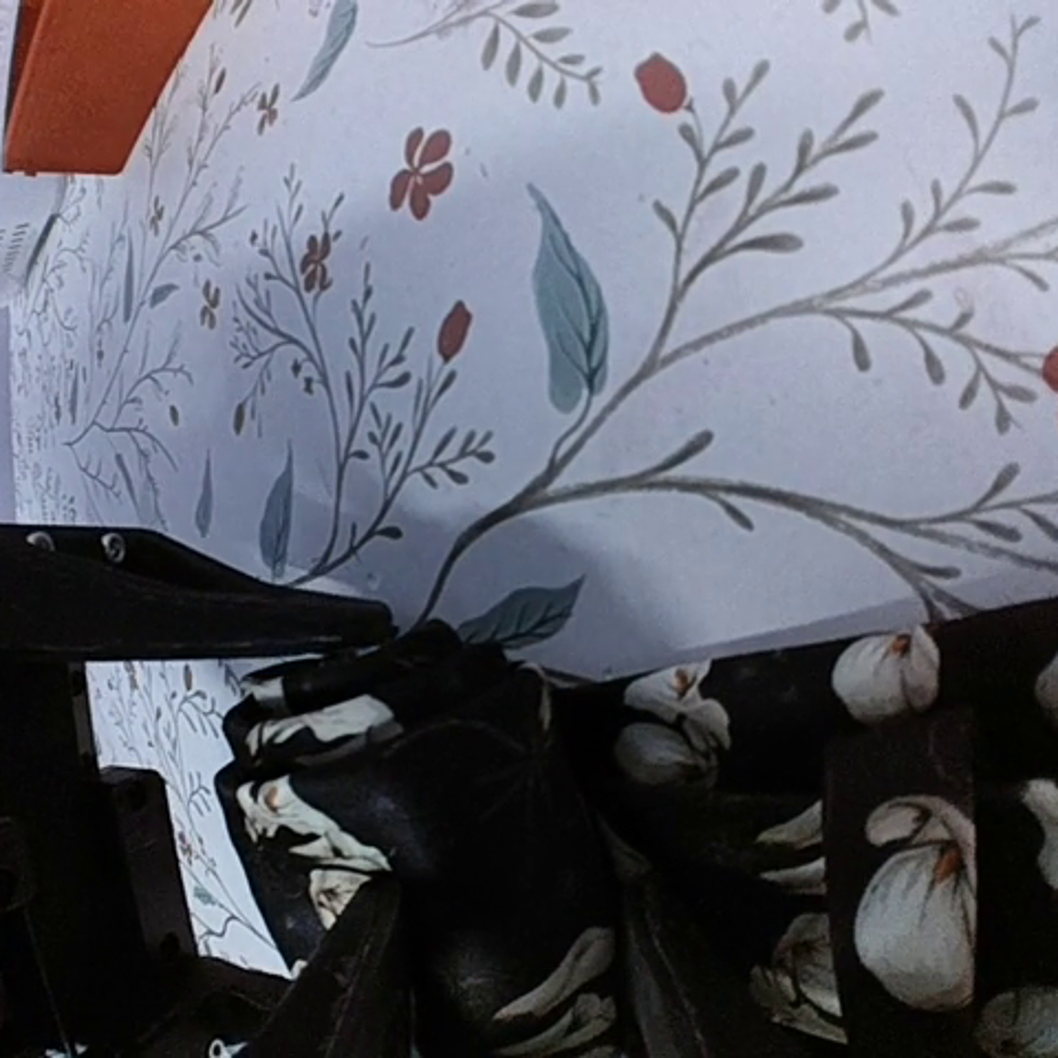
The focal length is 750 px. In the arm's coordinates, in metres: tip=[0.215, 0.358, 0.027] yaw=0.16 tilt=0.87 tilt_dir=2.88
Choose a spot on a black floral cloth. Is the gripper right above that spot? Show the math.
Black floral cloth: pixel (909, 843)
Going straight down, the gripper lands at: (514, 909)
Offset right in the picture ~ 0.049 m
Offset up in the picture ~ 0.029 m
Picture right, in the arm's axes = (cos(yaw), sin(yaw)) = (cos(0.16), sin(0.16)) = (0.987, 0.159)
Picture up, in the arm's axes = (-sin(yaw), cos(yaw)) = (-0.159, 0.987)
Move = offset right * picture right + offset up * picture up = 0.049 * (0.987, 0.159) + 0.029 * (-0.159, 0.987) = (0.044, 0.036) m
Goal = tip + move = (0.215, 0.358) + (0.044, 0.036) = (0.259, 0.394) m
Length of the move = sqrt(0.044**2 + 0.036**2) = 0.057 m
Lined up (within 0.02 m)? 0.057 >= 0.02, so no
